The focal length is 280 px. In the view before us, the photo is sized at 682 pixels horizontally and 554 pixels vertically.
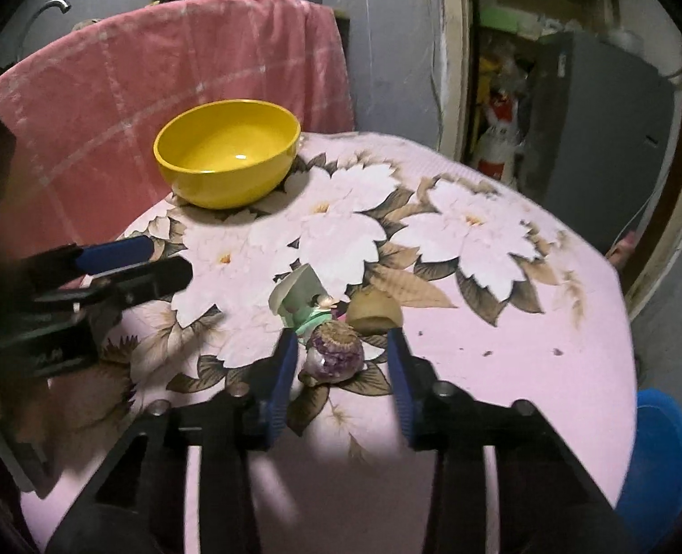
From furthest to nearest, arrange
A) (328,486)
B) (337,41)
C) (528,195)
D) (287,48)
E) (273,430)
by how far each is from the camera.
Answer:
(528,195)
(337,41)
(287,48)
(328,486)
(273,430)

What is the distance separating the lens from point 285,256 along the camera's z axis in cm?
19.9

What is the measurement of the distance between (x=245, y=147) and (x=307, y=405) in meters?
0.267

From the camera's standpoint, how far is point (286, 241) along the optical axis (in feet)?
0.681

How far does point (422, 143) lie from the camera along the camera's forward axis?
566mm

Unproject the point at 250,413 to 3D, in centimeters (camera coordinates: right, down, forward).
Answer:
(-2.6, 4.0, 7.1)

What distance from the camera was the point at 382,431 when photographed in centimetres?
11.8

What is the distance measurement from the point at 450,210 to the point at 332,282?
10.6 centimetres

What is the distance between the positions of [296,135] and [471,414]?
23.3 centimetres

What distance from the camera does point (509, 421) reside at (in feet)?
0.203

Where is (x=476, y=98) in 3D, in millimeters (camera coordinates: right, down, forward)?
(694, -899, 1057)

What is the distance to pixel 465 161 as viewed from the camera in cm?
130.2

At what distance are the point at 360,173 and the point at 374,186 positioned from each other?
2.4cm

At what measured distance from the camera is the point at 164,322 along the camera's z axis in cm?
15.2

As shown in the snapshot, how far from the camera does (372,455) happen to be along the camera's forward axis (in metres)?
0.110

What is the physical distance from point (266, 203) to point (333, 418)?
7.47 inches

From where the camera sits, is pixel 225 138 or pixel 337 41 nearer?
pixel 225 138

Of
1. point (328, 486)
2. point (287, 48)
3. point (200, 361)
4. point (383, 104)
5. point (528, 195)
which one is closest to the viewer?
point (328, 486)

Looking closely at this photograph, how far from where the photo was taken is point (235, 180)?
0.189 metres

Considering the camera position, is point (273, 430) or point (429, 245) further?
point (429, 245)

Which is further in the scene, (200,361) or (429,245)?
(429,245)

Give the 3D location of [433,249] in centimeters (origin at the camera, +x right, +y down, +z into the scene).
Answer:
(6.4, -1.9, 18.3)

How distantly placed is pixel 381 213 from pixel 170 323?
0.171 meters
